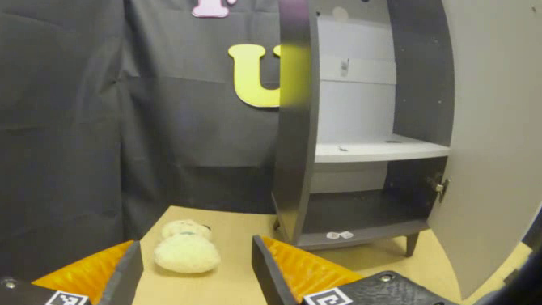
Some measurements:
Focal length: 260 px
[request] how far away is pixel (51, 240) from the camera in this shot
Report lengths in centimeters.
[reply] Depth: 58.1 centimeters.
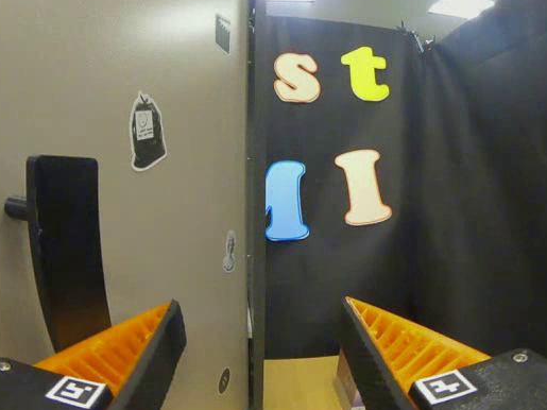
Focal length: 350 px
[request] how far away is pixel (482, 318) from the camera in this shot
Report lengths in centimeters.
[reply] Depth: 83.4 centimeters.
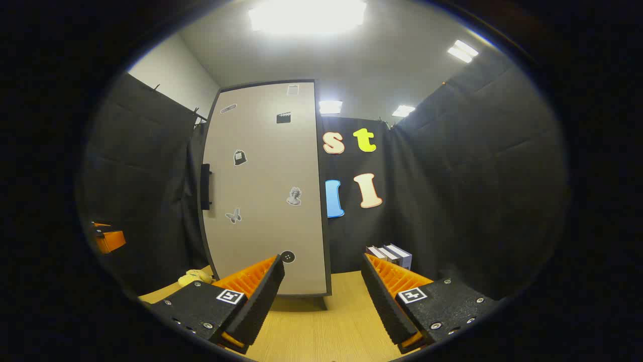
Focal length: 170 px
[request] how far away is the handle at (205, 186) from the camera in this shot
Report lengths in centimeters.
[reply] Depth: 37.4 centimeters.
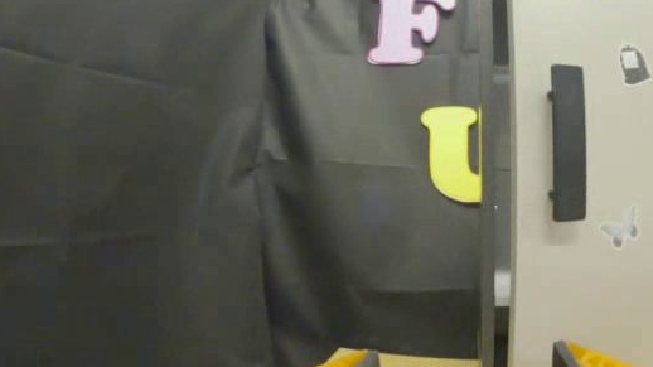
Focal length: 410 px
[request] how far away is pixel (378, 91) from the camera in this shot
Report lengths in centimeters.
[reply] Depth: 116.6 centimeters.
